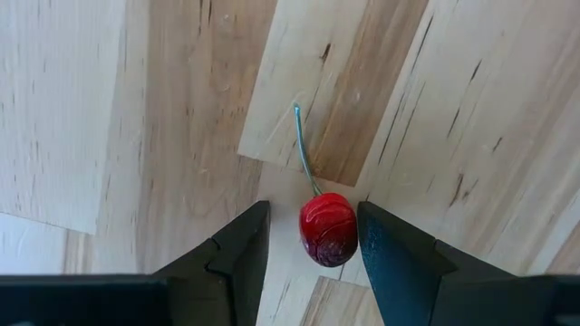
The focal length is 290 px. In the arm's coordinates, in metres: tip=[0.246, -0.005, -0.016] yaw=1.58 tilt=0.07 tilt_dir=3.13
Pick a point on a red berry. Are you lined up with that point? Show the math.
Red berry: pixel (328, 229)
Spot straight below the gripper: (319, 216)
Error right in the image ≈ 0.002 m
Error up in the image ≈ 0.001 m
Image right, in the arm's axes = (cos(yaw), sin(yaw)) = (cos(1.58), sin(1.58)) = (-0.009, 1.000)
Image up, in the arm's axes = (-sin(yaw), cos(yaw)) = (-1.000, -0.009)
Move = error right × image right + error up × image up = 0.002 × (-0.009, 1.000) + 0.001 × (-1.000, -0.009) = (-0.001, 0.002) m
New position = tip + move = (0.246, -0.005) + (-0.001, 0.002) = (0.245, -0.003) m
Distance to move = √((-0.001)² + 0.002²) = 0.002 m
Lined up (within 0.02 m)? 0.002 < 0.02, so yes
